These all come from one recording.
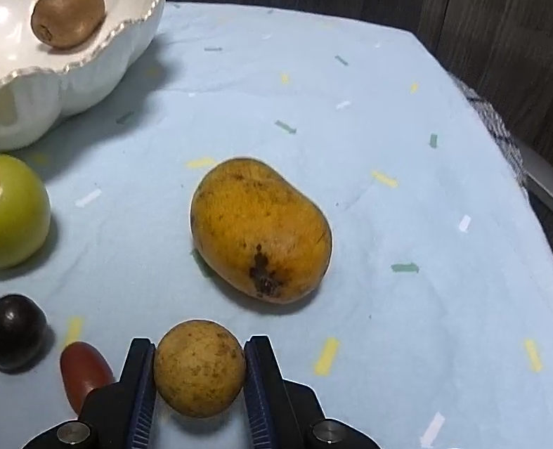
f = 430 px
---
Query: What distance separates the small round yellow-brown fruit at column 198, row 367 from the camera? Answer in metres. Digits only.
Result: 0.104
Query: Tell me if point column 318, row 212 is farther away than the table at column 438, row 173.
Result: no
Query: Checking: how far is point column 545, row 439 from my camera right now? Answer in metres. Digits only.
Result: 0.133
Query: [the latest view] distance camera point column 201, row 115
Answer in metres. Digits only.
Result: 0.255
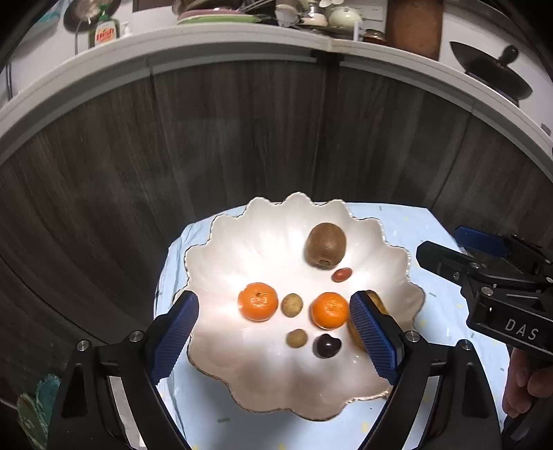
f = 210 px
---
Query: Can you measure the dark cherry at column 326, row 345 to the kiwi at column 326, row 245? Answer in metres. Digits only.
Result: 0.127
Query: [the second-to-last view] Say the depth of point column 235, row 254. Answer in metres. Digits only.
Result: 0.150
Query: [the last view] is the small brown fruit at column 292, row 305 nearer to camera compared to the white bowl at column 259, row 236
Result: yes
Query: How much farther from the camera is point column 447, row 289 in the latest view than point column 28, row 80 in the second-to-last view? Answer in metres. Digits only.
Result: 0.111
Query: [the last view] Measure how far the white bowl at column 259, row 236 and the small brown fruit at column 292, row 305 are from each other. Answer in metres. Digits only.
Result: 0.111
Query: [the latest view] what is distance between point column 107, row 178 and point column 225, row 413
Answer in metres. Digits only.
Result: 0.366
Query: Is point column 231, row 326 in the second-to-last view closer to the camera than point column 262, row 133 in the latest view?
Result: yes
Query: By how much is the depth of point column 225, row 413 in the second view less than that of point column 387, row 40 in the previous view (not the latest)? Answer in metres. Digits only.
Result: 0.200
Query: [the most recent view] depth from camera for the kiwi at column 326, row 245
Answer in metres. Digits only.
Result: 0.272
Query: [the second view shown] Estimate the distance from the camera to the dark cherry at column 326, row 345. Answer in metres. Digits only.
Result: 0.204
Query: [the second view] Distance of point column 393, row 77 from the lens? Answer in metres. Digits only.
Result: 0.322
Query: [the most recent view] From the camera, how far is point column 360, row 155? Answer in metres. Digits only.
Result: 0.518
